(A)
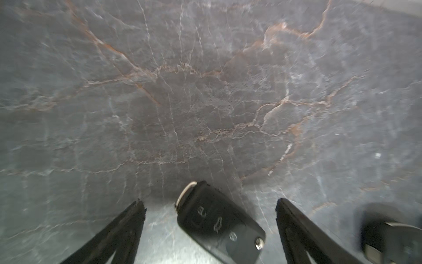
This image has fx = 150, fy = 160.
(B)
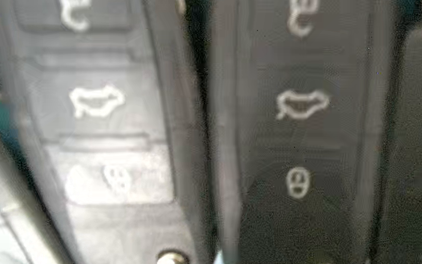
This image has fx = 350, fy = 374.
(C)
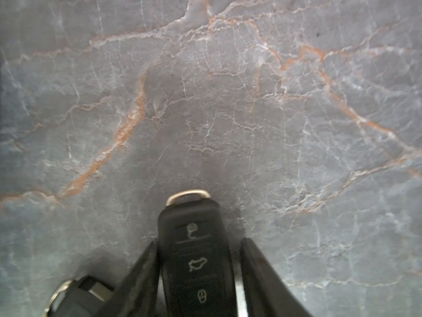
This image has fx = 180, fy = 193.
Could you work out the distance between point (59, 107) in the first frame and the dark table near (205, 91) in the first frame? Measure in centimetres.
Best guess: 9.8 cm.
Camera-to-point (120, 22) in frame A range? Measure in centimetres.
I'd estimate 10.8 cm.
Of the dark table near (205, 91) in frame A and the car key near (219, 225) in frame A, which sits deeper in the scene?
The farther one is the dark table.
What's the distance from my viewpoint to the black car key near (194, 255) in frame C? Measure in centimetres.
About 8.1 cm.
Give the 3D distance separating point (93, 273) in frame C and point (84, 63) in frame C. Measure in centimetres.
It comes to 10.8 cm.
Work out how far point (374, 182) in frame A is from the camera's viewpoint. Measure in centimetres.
Estimated at 15.1 cm.
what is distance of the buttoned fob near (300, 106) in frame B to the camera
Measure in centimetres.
Roughly 5.8 cm from the viewpoint.
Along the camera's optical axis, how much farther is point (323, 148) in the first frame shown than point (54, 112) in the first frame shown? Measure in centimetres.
That's about 4.5 cm.
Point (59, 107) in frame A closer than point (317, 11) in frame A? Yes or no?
Yes
